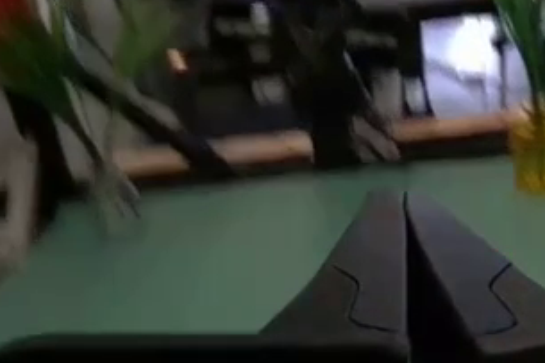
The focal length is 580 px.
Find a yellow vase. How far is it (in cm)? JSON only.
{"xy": [542, 131], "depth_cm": 63.9}
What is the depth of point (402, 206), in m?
0.098
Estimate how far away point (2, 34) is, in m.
0.562
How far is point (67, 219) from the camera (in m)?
0.710
